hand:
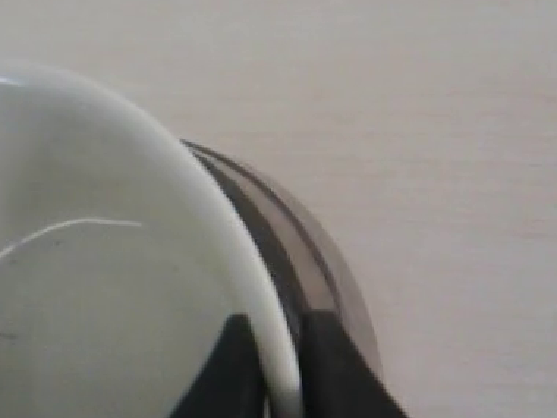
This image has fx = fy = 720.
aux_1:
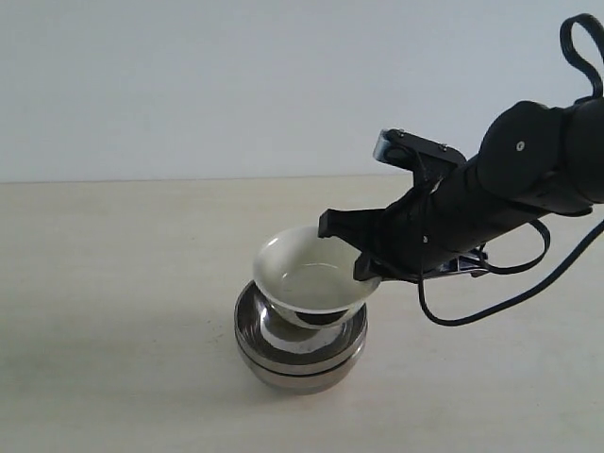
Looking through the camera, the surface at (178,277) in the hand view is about 15 cm away.
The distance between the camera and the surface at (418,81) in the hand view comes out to 23 cm.
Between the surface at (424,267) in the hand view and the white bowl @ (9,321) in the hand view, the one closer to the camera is the white bowl @ (9,321) in the hand view.
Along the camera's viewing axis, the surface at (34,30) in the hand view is 31 cm out.
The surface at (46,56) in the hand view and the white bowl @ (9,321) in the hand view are 17 cm apart.
